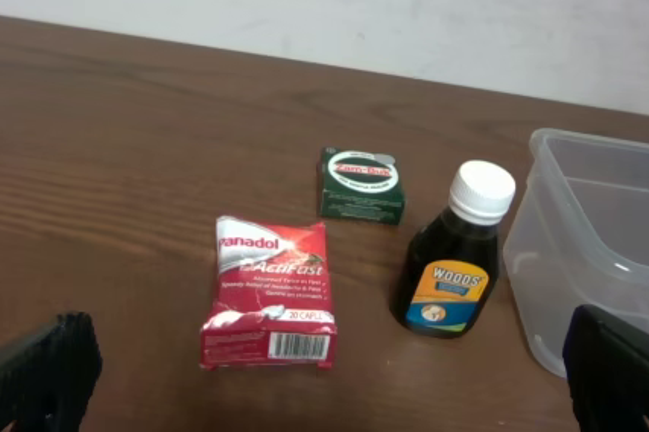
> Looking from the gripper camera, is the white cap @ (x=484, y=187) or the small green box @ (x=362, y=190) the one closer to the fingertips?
the white cap
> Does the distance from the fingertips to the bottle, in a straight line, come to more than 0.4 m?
no
